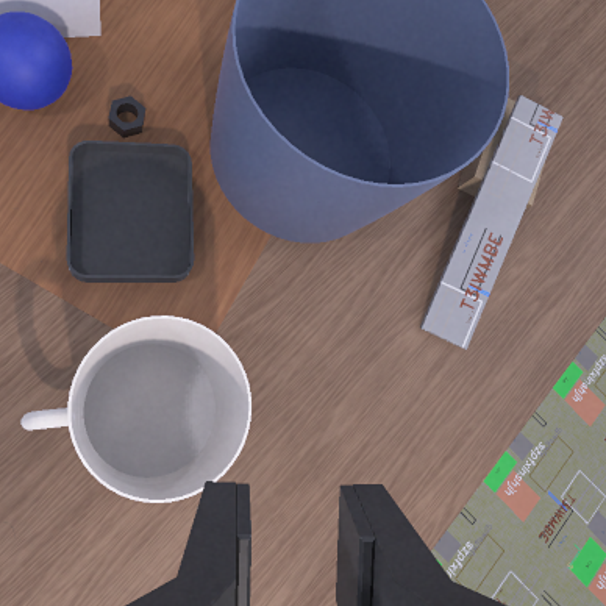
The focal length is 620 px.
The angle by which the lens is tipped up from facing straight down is 20 deg.
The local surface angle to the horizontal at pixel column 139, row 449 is 0 deg.
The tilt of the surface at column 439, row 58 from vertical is 3 deg.
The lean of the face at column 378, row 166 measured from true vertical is 90 deg.
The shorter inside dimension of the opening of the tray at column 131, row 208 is 85 millimetres.
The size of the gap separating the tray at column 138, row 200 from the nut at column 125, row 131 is 10 millimetres.
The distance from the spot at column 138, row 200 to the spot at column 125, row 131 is 53 millimetres.
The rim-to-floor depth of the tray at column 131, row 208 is 14 millimetres.
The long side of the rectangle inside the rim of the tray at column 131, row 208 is 100 millimetres.
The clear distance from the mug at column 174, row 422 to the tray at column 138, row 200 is 44 millimetres.
